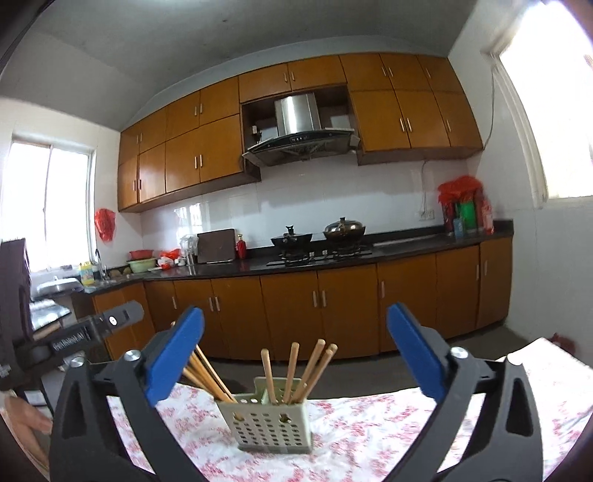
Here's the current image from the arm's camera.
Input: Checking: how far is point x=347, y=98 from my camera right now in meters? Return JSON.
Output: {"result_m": 1.70}
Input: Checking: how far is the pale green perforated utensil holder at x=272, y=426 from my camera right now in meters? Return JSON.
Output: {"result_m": 0.26}
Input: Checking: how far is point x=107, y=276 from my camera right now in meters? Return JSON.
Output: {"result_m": 1.66}
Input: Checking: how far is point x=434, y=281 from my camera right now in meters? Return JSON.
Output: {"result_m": 1.30}
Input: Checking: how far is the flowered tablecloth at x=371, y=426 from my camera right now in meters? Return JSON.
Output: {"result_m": 0.30}
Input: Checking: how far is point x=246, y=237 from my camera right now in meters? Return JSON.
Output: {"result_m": 2.10}
